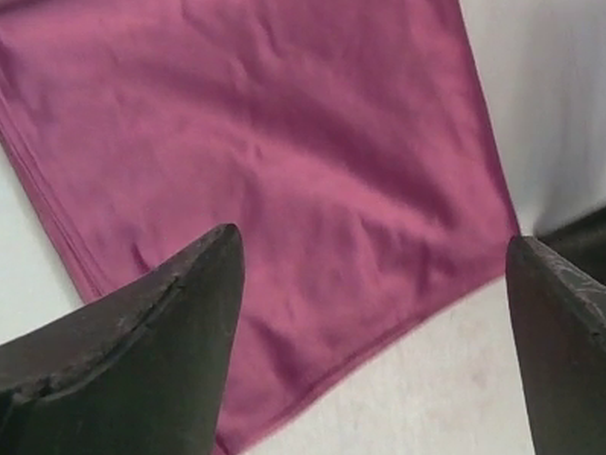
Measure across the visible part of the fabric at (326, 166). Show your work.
Physical size ≈ 25.3 cm
Endpoints: (57, 248), (488, 117)
Size in pixels = √((488 - 57)² + (248 - 117)²) = 450 px
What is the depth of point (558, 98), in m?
0.449
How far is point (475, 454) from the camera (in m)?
0.458
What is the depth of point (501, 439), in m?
0.470
